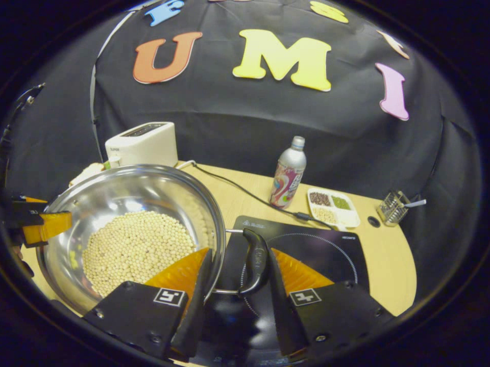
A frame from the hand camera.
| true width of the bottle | 2.5 inches |
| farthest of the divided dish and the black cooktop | the divided dish |
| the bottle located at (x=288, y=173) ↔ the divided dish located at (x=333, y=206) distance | 7.6 inches |
